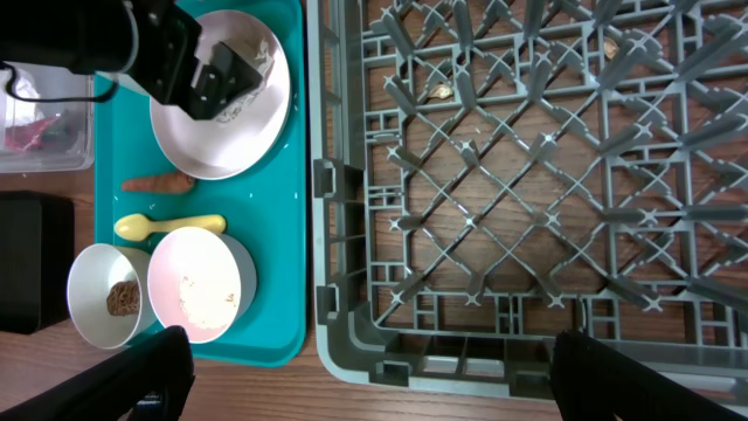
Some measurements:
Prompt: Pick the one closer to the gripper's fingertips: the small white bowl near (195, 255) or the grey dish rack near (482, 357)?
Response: the grey dish rack

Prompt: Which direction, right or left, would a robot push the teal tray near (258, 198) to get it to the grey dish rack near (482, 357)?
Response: right

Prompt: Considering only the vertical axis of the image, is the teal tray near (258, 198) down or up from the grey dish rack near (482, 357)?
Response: up

